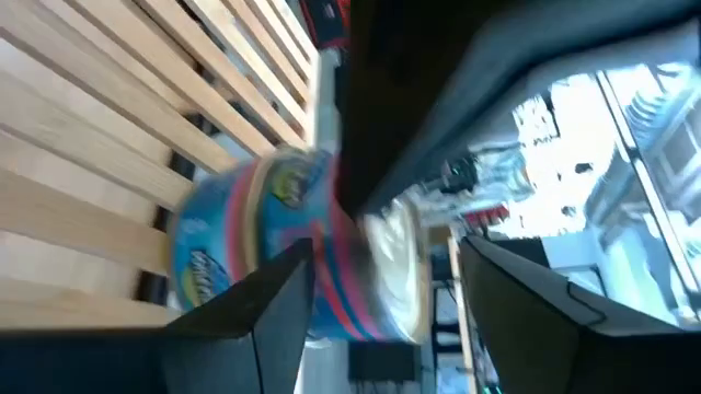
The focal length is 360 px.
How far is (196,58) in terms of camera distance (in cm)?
18.4

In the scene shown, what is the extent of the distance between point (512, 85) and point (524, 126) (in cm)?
375.4

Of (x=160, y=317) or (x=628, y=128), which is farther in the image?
(x=628, y=128)

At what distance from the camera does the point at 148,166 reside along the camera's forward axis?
0.143m

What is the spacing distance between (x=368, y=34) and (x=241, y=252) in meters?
0.080

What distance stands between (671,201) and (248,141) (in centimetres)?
391.5

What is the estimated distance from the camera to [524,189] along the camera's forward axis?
11.933ft

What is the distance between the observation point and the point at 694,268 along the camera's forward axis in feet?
9.018

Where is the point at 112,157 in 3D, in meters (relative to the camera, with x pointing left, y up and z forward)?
(0.088, 0.014, 0.129)

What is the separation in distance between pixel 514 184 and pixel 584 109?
0.924 meters

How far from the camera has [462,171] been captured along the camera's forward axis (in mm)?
3507

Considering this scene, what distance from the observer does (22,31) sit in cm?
11.4

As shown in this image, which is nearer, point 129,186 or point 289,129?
point 129,186

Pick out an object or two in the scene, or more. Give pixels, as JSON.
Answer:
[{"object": "blue-labelled can", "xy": [274, 252]}]

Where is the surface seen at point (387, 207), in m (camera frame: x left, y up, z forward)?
(-0.011, -0.003, 0.105)

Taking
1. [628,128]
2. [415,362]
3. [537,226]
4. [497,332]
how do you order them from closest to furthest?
[497,332] → [415,362] → [628,128] → [537,226]

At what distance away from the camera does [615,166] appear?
3269 mm

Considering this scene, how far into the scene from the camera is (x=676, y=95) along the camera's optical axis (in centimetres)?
280.2
